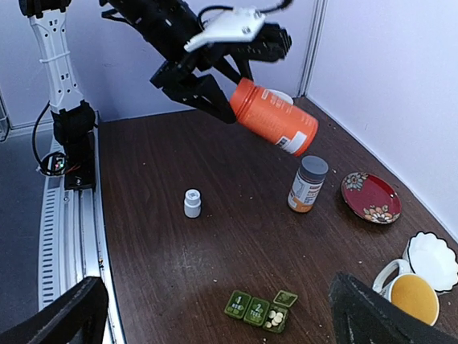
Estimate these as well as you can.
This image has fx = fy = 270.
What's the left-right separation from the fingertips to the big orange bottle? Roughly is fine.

3 inches right

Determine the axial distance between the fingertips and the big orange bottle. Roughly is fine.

9 inches

